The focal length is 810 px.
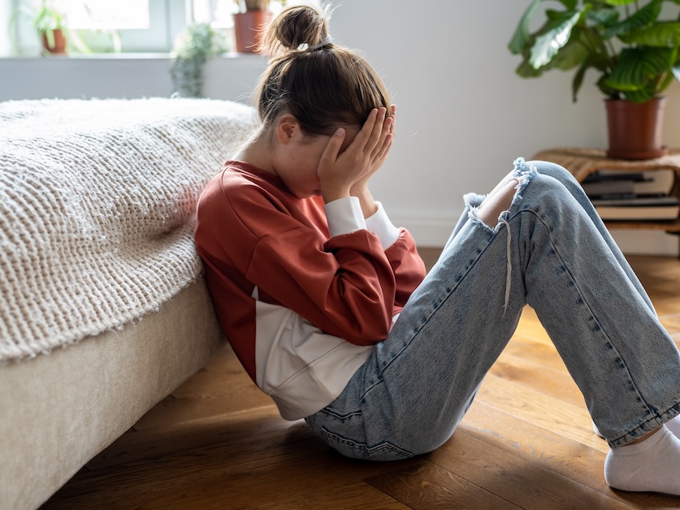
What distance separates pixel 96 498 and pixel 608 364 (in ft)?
2.28

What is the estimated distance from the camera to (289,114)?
3.55ft

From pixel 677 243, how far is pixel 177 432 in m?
2.05

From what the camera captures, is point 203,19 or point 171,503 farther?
point 203,19

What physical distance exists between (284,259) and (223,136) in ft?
1.84

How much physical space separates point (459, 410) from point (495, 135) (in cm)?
190

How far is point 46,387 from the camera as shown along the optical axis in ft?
2.54

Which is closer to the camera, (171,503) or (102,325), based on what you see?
(102,325)

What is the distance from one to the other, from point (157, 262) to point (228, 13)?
230 centimetres

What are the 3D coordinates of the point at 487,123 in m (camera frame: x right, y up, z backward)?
(0.53, 0.47, -2.87)

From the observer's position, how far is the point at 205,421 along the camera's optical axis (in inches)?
54.7

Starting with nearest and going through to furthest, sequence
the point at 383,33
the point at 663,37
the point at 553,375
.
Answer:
the point at 553,375, the point at 663,37, the point at 383,33

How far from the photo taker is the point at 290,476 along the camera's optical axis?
1156 mm

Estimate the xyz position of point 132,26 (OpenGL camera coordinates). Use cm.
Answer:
(-80, 89, -319)

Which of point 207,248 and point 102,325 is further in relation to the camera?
point 207,248

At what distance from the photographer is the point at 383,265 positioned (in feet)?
3.58

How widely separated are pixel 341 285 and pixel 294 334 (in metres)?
0.10

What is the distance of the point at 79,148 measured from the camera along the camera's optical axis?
1.02m

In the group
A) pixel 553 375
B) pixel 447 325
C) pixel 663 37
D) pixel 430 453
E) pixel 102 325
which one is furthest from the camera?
pixel 663 37

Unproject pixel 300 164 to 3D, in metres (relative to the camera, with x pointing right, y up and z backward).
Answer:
(-0.05, 0.12, -1.11)

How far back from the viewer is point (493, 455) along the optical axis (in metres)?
1.20

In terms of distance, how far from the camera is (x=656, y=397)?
3.16 ft

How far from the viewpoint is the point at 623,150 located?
2.40 meters
